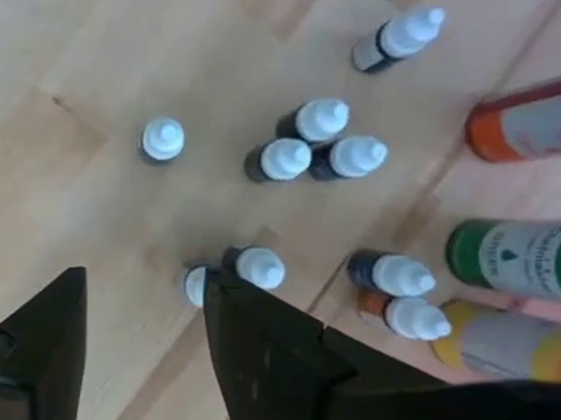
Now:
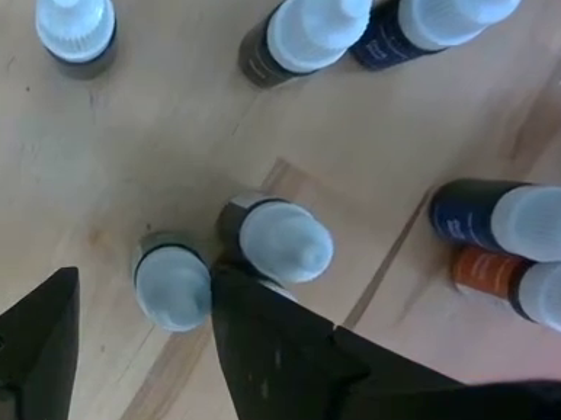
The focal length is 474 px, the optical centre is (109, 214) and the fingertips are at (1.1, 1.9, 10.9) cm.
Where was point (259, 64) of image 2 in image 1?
[255, 172]
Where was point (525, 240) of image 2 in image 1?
[387, 283]
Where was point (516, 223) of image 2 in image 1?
[383, 273]
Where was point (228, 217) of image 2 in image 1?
[229, 254]
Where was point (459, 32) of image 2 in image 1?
[357, 171]
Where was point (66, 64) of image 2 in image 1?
[152, 159]
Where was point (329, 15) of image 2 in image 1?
[290, 157]
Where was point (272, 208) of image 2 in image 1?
[255, 250]
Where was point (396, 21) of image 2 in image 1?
[328, 160]
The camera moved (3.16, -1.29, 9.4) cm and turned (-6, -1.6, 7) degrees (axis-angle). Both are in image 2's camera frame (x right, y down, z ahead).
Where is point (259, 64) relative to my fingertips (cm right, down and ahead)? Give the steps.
Match in image 1: (255, 172)
Lens distortion: small
Without the rotation = (255, 172) rotated by (6, 1.6, -7) degrees = (263, 102)
Parallax in y = 102 - 64 = 38 px
Pixels from centre = 102 - 214 = -112 px
Depth = (focal length · move down - pixels from centre · move ahead) / parallax = (474 · (-1.29) - (-112) · 9.4) / 38 = (-611.46 - (-1052.8)) / 38 = 441.34 / 38 = 11.6 cm
Right of the camera = (x - centre x) · depth / focal length = (259 - 109) · 11.6 / 474 = 3.7 cm
Down from the camera = (y - centre y) · depth / focal length = (64 - 214) · 11.6 / 474 = -3.7 cm
From the fingertips = (right, down, depth) - fingertips = (3.7, -3.7, 11.6) - (1.1, 1.9, 10.9) = (2.6, -5.6, 0.7) cm
Between the fingers? no
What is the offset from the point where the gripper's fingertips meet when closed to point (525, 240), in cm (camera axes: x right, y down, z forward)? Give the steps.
Match in image 1: (387, 283)
Lens distortion: small
Without the rotation = (387, 283) rotated by (6, 1.6, -7) degrees = (407, 198)
Parallax in x = 407 - 525 = -118 px
Pixels from centre = 407 - 109 = 298 px
Depth = (focal length · move right - pixels from centre · move ahead) / parallax = (474 · 3.16 - 298 · 9.4) / (-118) = (1497.84 - 2801.2) / (-118) = -1303.36 / (-118) = 11.0 cm
Right of the camera = (x - centre x) · depth / focal length = (525 - 109) · 11.0 / 474 = 9.7 cm
Down from the camera = (y - centre y) · depth / focal length = (240 - 214) · 11.0 / 474 = 0.6 cm
From the fingertips = (right, down, depth) - fingertips = (9.7, 0.6, 11.0) - (1.1, 1.9, 10.9) = (8.6, -1.3, 0.1) cm
Between the fingers? no
